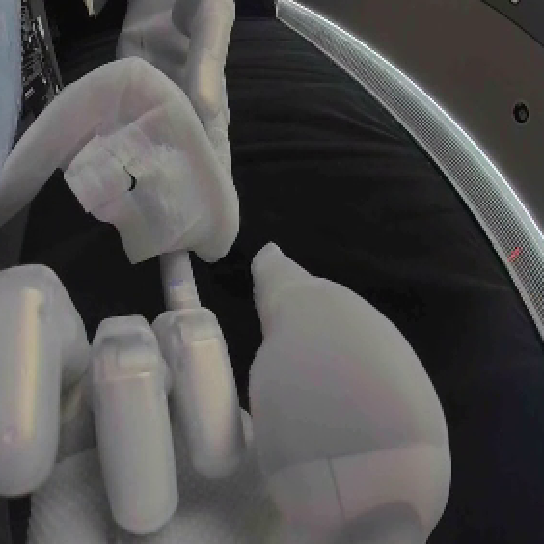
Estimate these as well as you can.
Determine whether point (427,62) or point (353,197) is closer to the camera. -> point (353,197)
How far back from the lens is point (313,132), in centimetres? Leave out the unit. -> 109.0
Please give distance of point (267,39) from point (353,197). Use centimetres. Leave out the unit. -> 148.9
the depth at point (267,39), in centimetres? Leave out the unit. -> 172.1
